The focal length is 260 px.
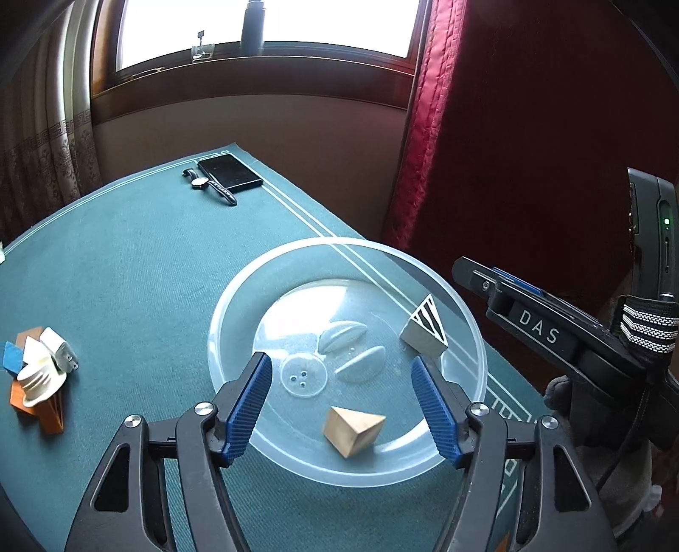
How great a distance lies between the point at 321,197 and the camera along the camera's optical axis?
30.58 inches

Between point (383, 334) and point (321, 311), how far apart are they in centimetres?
6.1

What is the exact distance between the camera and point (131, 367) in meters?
0.165

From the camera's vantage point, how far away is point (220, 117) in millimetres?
554

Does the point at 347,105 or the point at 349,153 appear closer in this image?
the point at 347,105

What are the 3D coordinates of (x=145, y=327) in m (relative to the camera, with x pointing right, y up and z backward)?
(-0.182, -0.037, -0.194)

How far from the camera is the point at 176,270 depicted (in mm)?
246

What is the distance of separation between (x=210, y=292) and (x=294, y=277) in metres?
0.087

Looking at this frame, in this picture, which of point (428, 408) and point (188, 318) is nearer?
point (428, 408)

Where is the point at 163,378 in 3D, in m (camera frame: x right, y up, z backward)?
(-0.144, -0.074, -0.168)

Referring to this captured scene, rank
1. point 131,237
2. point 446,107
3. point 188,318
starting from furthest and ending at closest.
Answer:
point 446,107 > point 131,237 > point 188,318

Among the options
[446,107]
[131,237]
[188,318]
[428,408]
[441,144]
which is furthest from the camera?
[441,144]

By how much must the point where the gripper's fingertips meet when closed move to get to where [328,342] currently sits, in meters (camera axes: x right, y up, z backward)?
(-0.010, -0.012, -0.089)

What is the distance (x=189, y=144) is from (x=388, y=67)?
633mm

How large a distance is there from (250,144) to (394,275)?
60.8 cm

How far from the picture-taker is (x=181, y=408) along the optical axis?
157 millimetres

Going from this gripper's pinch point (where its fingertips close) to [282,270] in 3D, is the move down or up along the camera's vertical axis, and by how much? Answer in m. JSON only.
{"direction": "up", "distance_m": 0.051}

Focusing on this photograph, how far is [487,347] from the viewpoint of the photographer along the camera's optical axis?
0.792 ft

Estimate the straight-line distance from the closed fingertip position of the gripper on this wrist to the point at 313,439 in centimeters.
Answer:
8.2

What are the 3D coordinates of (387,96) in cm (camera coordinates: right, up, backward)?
(12.9, 52.1, -56.2)

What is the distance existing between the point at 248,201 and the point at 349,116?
448 mm

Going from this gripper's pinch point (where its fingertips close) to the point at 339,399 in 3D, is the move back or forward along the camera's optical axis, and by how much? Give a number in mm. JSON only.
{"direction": "forward", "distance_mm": 57}

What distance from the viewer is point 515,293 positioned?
0.095 meters

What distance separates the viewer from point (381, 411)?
0.185m

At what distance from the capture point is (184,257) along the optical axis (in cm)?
26.1

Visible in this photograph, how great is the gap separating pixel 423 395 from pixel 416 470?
76 mm

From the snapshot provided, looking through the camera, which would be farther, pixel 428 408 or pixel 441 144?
pixel 441 144
